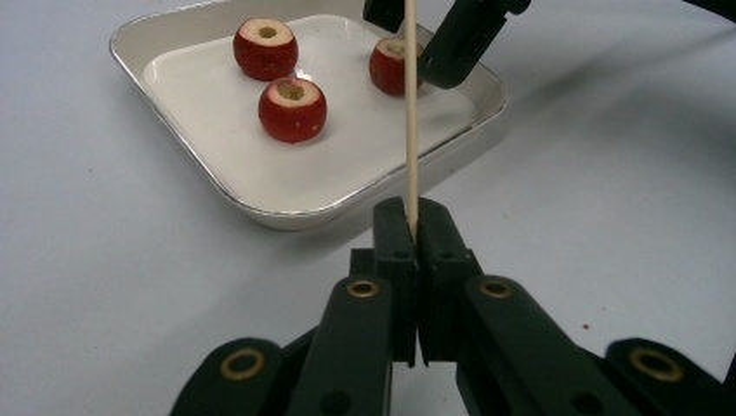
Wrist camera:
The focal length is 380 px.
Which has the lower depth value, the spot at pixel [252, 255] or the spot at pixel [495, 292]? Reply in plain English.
When the spot at pixel [252, 255] and the spot at pixel [495, 292] are compared by distance to the camera, the closer is the spot at pixel [495, 292].
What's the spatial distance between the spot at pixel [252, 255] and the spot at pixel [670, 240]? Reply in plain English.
The segment joining the spot at pixel [252, 255] and the spot at pixel [670, 240] has a length of 7.0 in.
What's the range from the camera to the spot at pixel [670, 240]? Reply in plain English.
Along the camera's viewing axis, the spot at pixel [670, 240] is 6.5 in out.
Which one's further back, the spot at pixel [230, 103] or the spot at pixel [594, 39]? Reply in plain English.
Of the spot at pixel [230, 103] and the spot at pixel [594, 39], the more remote from the camera is the spot at pixel [594, 39].
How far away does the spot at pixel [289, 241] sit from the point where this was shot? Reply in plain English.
Along the camera's viewing axis, the spot at pixel [289, 241] is 5.4 in out.
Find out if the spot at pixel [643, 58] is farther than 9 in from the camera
yes
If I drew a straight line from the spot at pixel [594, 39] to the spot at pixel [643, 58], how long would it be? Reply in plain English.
The real-world distance between the spot at pixel [594, 39] and the spot at pixel [643, 58] is approximately 1.5 in.
